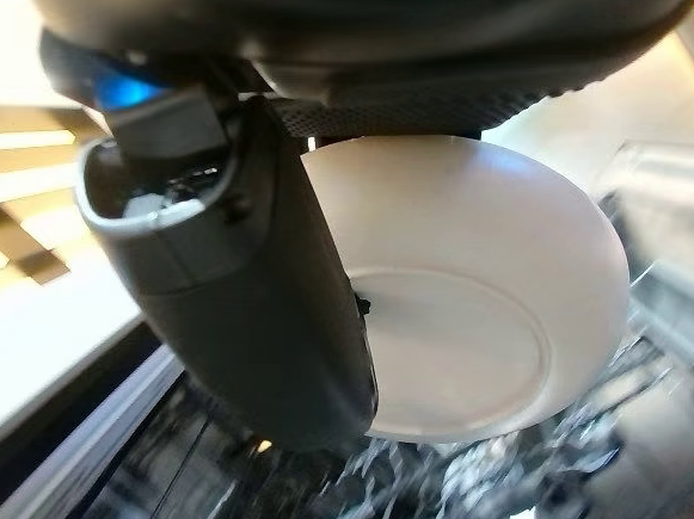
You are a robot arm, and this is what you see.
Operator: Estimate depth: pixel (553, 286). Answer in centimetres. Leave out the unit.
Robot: 11.2
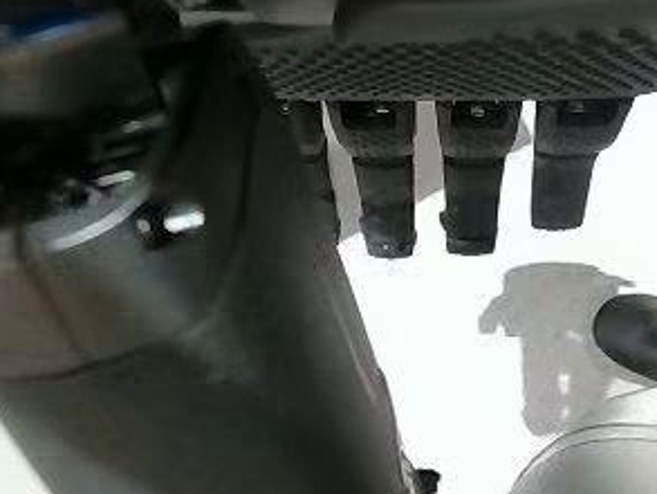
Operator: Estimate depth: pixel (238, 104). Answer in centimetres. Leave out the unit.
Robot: 5.8
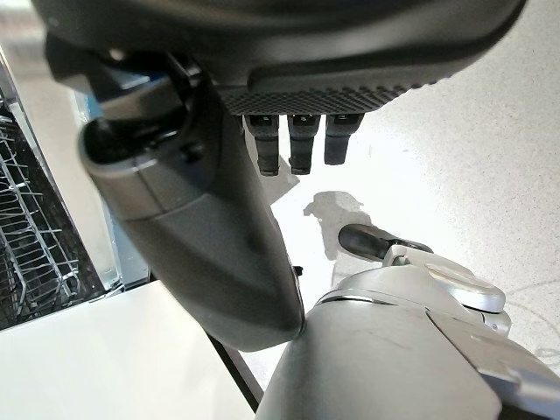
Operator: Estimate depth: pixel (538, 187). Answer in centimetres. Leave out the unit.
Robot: 54.7
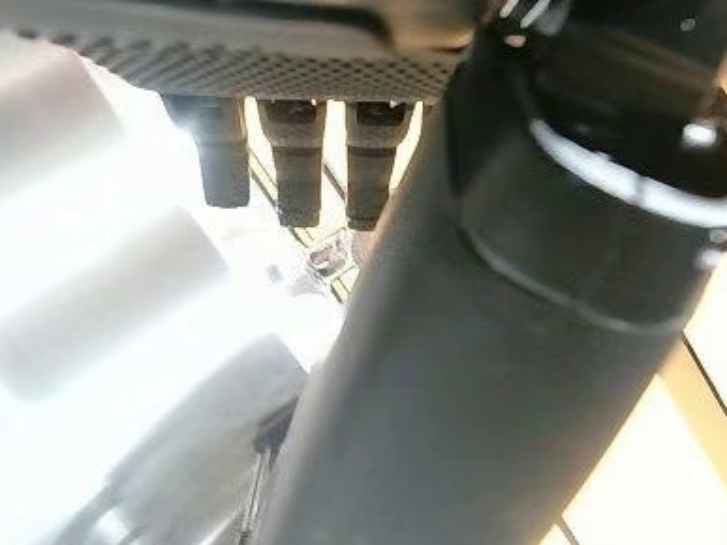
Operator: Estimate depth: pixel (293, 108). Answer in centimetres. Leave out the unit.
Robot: 12.8
